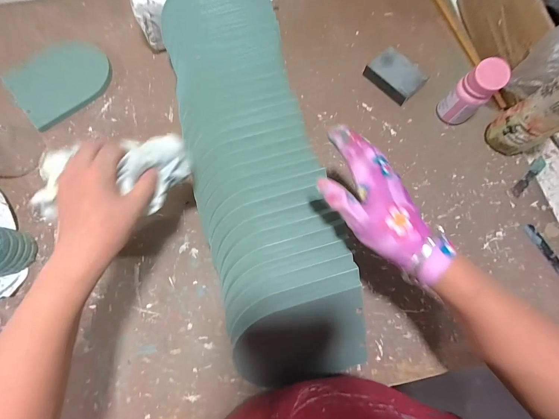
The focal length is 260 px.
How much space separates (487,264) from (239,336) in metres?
0.400

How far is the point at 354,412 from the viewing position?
195mm

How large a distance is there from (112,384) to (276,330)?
0.260m

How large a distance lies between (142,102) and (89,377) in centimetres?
45.5

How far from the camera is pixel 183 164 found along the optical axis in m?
0.311

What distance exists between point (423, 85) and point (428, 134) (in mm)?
99

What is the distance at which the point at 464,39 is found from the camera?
52.5cm

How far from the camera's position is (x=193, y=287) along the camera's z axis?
406 mm

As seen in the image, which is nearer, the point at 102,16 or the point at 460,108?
the point at 460,108

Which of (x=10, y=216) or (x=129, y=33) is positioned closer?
(x=10, y=216)

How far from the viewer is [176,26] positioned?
40.8 cm

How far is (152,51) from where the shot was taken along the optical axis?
514 millimetres

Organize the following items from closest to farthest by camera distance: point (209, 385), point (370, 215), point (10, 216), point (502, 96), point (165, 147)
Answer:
point (370, 215)
point (165, 147)
point (209, 385)
point (10, 216)
point (502, 96)

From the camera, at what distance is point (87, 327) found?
15.44 inches

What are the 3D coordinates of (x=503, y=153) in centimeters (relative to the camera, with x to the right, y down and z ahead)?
(39.9, -10.0, 46.7)

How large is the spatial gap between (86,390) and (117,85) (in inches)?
19.99

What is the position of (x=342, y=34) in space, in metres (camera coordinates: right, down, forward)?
(0.130, -0.361, 0.542)

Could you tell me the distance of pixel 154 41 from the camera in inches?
19.02

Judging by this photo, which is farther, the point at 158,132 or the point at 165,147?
the point at 158,132

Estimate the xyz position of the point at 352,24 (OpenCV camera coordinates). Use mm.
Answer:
(152, -385, 548)

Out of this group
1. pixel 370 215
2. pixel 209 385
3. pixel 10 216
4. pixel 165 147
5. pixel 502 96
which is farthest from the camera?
pixel 502 96

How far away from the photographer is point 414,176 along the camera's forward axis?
0.461m

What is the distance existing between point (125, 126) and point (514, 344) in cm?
61.1
